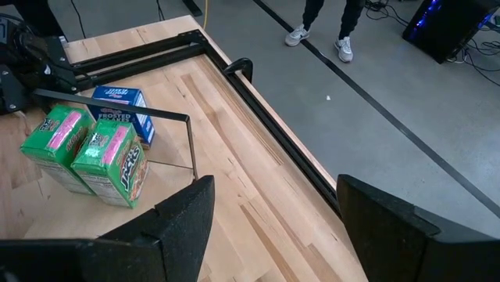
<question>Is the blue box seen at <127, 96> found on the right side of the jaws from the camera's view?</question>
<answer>nope</answer>
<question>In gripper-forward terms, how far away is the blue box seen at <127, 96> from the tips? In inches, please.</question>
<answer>12.0 in</answer>
